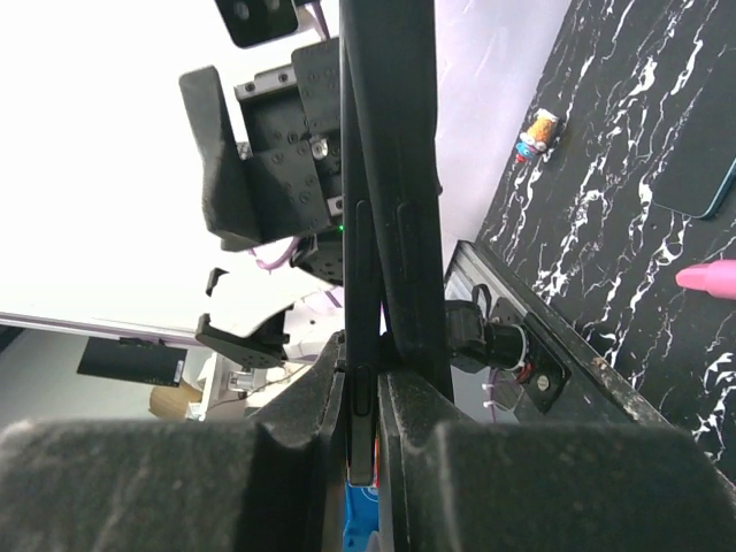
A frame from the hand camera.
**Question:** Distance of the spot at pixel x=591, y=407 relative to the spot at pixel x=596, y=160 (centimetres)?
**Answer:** 30.1 centimetres.

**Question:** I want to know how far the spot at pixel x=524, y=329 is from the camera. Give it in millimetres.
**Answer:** 640 millimetres.

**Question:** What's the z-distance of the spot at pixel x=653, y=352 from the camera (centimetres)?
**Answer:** 43.5 centimetres.

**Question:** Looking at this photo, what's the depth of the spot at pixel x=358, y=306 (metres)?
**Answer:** 0.100 metres.

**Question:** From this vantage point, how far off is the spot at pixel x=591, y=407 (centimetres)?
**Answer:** 50.3 centimetres.

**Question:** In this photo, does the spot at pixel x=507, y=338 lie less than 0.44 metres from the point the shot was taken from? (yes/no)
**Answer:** No.

